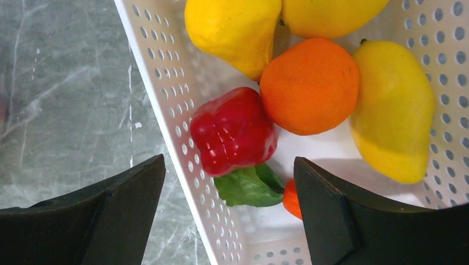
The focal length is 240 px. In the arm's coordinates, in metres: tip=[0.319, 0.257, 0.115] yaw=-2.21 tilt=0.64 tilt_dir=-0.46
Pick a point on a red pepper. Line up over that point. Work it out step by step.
Red pepper: pixel (233, 131)
Spot straight below the gripper: (233, 152)
Error right in the image ≈ 0.000 m
Error up in the image ≈ 0.014 m
Image right, in the arm's axes = (cos(yaw), sin(yaw)) = (cos(-2.21), sin(-2.21)) = (-0.597, -0.803)
Image up, in the arm's axes = (-sin(yaw), cos(yaw)) = (0.803, -0.597)
Move = error right × image right + error up × image up = 0.000 × (-0.597, -0.803) + 0.014 × (0.803, -0.597) = (0.011, -0.008) m
New position = tip + move = (0.319, 0.257) + (0.011, -0.008) = (0.330, 0.249) m
Distance to move = √(0.011² + (-0.008)²) = 0.014 m
Already lined up (within 0.02 m)? 0.014 < 0.02, so yes
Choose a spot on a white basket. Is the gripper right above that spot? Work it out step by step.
White basket: pixel (166, 88)
Spot straight below the gripper: (233, 152)
Error right in the image ≈ -0.055 m
Error up in the image ≈ 0.042 m
Image right, in the arm's axes = (cos(yaw), sin(yaw)) = (cos(-2.21), sin(-2.21)) = (-0.597, -0.803)
Image up, in the arm's axes = (-sin(yaw), cos(yaw)) = (0.803, -0.597)
Move = error right × image right + error up × image up = -0.055 × (-0.597, -0.803) + 0.042 × (0.803, -0.597) = (0.067, 0.019) m
New position = tip + move = (0.319, 0.257) + (0.067, 0.019) = (0.386, 0.276) m
Distance to move = √(0.067² + 0.019²) = 0.070 m
Lined up (within 0.02 m)? 0.070 ≥ 0.02, so no
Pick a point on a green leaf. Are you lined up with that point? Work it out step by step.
Green leaf: pixel (249, 186)
Spot straight below the gripper: (233, 152)
Error right in the image ≈ 0.005 m
Error up in the image ≈ -0.057 m
Image right, in the arm's axes = (cos(yaw), sin(yaw)) = (cos(-2.21), sin(-2.21)) = (-0.597, -0.803)
Image up, in the arm's axes = (-sin(yaw), cos(yaw)) = (0.803, -0.597)
Move = error right × image right + error up × image up = 0.005 × (-0.597, -0.803) + (-0.057) × (0.803, -0.597) = (-0.049, 0.030) m
New position = tip + move = (0.319, 0.257) + (-0.049, 0.030) = (0.270, 0.287) m
Distance to move = √((-0.049)² + 0.030²) = 0.057 m
Lined up (within 0.02 m)? 0.057 ≥ 0.02, so no
